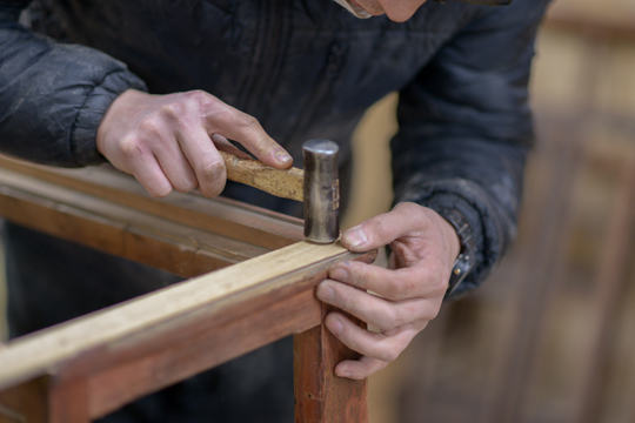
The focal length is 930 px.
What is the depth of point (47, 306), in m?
1.015
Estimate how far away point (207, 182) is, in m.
0.716
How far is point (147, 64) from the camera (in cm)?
86.7
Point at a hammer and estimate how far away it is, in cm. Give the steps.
Position in the image: (300, 186)
Edge pixels: (220, 152), (339, 206)
Apparent span = √((339 - 220)² + (206 - 152)²) = 131 px
Physical span ≈ 9.6 cm
Distance from the camera = focal length · physical span / apparent span = 930 · 9.6 / 131 = 68.2 cm
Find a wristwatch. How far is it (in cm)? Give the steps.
Position in the image: (466, 248)
Edge pixels: (456, 210), (458, 287)
Apparent span = √((458 - 456)² + (287 - 210)²) = 77 px
Physical span ≈ 6.9 cm
Distance from the camera = focal length · physical span / apparent span = 930 · 6.9 / 77 = 83.3 cm
